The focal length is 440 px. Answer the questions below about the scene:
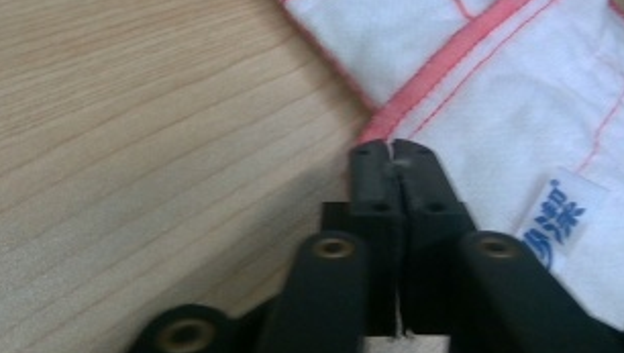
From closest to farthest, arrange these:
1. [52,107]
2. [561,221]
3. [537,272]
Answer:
1. [537,272]
2. [561,221]
3. [52,107]

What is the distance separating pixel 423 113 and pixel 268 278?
52 mm

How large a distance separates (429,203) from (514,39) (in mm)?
64

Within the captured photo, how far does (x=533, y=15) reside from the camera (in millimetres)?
120

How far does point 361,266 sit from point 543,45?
0.089 meters

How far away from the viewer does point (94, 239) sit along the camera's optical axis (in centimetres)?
10.0

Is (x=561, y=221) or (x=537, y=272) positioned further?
(x=561, y=221)

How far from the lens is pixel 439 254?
2.90 inches

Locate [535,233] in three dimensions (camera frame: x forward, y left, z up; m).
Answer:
(0.090, -0.047, -0.012)

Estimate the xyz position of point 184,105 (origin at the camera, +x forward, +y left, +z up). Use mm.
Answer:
(118, 33, 19)

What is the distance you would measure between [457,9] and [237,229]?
0.083m

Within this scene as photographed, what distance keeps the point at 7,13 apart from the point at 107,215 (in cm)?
6.4

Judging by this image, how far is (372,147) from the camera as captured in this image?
9.8 cm

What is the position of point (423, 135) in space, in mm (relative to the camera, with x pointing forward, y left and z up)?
(98, -25, 9)

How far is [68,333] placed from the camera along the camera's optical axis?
0.091 metres

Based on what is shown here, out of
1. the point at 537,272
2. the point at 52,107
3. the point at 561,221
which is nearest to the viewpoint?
the point at 537,272

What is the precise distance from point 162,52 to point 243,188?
4.7 centimetres

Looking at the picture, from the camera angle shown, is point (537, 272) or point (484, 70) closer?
point (537, 272)

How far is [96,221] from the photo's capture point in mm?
102

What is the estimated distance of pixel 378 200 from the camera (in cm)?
7.9

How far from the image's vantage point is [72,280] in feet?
0.314

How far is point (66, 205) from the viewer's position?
102 millimetres
